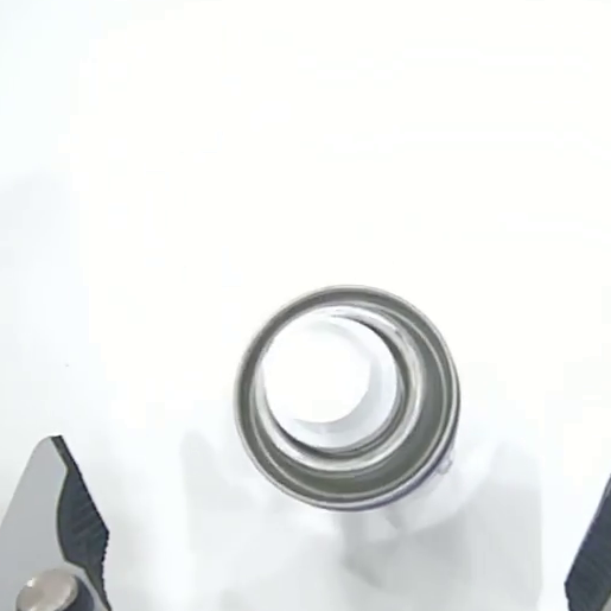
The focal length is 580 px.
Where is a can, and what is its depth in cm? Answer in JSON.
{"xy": [348, 392], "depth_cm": 9.3}
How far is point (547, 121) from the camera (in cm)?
21.2
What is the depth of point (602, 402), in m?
0.195
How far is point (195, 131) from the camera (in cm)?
23.0
